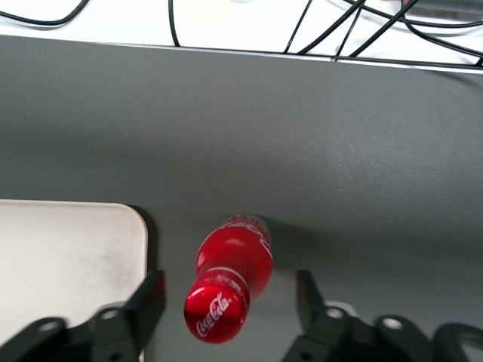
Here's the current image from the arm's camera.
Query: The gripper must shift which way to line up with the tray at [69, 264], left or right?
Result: left
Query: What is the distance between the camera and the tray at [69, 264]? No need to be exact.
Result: 30 cm
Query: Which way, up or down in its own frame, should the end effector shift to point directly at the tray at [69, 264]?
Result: down
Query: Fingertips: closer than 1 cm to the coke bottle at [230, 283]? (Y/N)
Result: N
